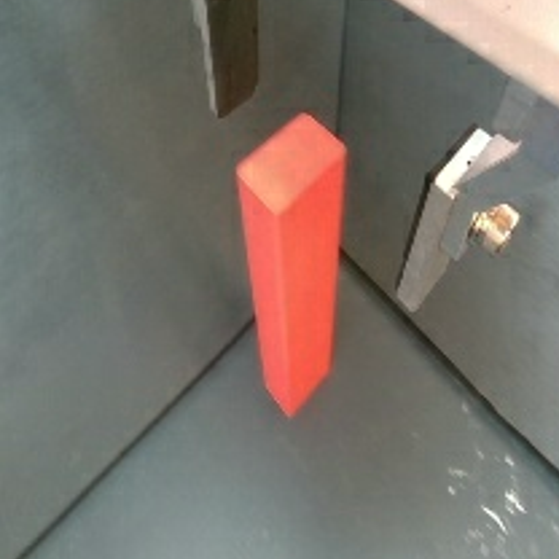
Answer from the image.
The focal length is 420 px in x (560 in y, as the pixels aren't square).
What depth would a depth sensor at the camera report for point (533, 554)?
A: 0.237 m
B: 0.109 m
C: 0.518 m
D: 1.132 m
A
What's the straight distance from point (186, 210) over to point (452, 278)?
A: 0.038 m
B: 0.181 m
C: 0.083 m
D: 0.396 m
B
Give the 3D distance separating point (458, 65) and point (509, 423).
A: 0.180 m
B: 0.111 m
A
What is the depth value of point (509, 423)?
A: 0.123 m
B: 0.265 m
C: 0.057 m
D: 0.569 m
B
